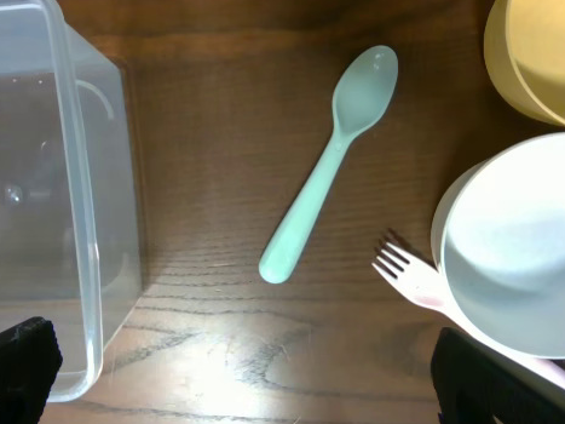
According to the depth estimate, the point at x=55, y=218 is 25.7 cm from the camera.
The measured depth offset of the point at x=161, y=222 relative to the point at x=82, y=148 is 10.2 cm.
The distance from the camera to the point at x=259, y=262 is 26.3 cm.
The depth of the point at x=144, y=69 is 24.7 cm.
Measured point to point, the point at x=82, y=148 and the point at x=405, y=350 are 23.6 cm apart.
